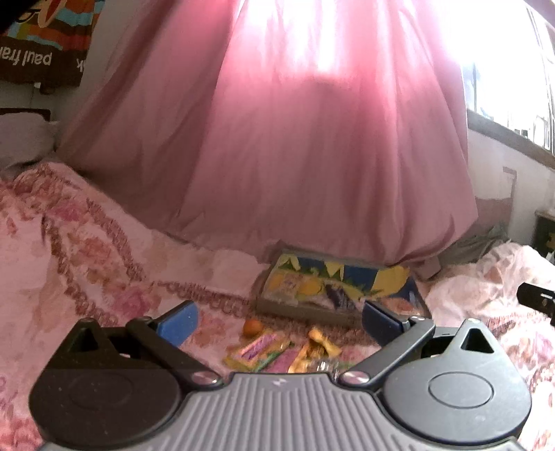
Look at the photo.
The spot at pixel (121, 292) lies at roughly four hundred forty-two millimetres from the camera.
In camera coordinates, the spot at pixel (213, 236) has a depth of seven hundred thirty-four millimetres.
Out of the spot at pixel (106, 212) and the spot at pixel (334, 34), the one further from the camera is the spot at pixel (334, 34).
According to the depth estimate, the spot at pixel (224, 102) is six hundred seventy-six millimetres from the camera.
